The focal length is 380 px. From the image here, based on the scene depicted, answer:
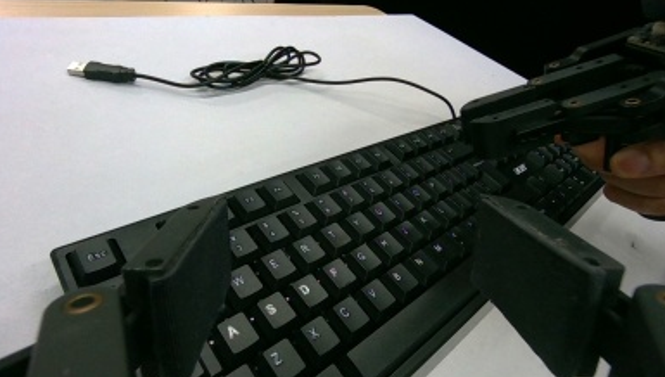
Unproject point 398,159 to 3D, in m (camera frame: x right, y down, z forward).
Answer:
(0.048, -0.021, 0.276)

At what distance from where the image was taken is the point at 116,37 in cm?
33.6

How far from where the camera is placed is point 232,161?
255 millimetres

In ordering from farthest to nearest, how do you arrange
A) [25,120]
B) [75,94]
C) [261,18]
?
[261,18] → [75,94] → [25,120]

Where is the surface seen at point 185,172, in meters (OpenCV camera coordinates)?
(-0.093, -0.010, 0.235)

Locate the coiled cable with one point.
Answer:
(253, 68)

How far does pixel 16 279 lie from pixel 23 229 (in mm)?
29

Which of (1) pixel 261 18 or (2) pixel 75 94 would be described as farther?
(1) pixel 261 18

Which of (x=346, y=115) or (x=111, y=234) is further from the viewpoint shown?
(x=346, y=115)

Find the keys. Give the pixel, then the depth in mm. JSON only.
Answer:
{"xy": [346, 227], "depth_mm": 211}

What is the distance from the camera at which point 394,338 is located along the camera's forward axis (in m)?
0.169

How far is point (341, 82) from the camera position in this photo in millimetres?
370

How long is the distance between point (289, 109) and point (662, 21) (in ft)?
0.798

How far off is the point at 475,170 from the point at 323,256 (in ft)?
0.521

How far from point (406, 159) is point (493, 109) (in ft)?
0.268

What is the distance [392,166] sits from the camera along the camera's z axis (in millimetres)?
268

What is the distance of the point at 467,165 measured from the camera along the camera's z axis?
29.0cm

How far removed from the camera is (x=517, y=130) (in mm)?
195

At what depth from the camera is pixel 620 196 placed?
0.235m
